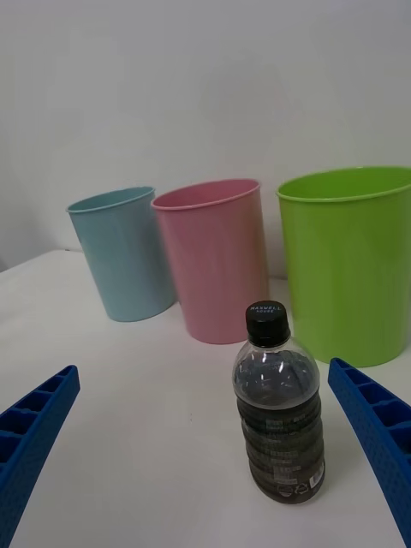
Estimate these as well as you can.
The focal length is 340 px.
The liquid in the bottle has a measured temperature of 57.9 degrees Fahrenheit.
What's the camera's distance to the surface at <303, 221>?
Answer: 15 inches
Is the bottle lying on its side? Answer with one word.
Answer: No
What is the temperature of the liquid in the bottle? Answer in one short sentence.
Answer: The liquid in the bottle is at 57.9 degrees Fahrenheit.
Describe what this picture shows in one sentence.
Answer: A clear plastic bottle with a black cap and dark label stands on a white surface in front of a blue, a pink and a green bin, with blue gripper fingers at the sides.
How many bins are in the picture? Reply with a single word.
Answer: Three
